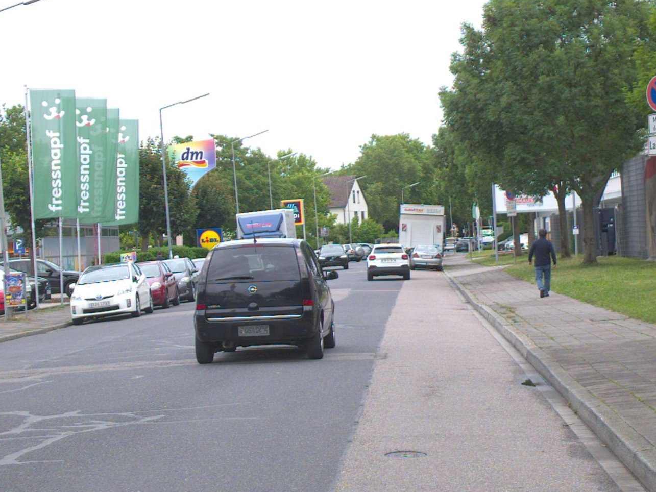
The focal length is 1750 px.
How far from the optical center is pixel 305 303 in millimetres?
22026

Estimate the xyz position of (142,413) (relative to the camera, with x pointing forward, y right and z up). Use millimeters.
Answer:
(16358, -1743, -1553)

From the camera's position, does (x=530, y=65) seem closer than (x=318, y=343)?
No

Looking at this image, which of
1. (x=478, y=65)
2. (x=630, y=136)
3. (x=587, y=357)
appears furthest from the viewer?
(x=630, y=136)

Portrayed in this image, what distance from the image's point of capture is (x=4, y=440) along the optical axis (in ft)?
46.2

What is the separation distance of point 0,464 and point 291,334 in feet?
31.8

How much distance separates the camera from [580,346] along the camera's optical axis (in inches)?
888

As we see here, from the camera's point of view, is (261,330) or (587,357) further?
(261,330)

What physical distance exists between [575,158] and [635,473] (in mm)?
51475

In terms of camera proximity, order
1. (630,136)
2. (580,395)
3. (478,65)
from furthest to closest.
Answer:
(630,136)
(478,65)
(580,395)

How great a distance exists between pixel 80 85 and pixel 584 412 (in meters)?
40.3

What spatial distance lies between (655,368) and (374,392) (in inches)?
116

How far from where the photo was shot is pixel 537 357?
907 inches

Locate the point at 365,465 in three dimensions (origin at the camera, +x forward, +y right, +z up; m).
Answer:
(11.85, 0.25, -1.48)

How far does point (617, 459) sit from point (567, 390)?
5.57 m

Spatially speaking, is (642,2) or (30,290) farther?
(642,2)

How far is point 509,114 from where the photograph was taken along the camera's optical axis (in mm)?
58940

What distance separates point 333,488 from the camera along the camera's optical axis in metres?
10.8

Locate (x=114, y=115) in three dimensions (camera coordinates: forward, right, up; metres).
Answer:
(57.77, -7.07, 4.31)

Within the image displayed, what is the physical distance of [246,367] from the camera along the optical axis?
2179 centimetres

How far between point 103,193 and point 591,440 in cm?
4534

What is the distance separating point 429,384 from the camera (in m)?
18.9

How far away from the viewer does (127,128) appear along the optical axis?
200 ft
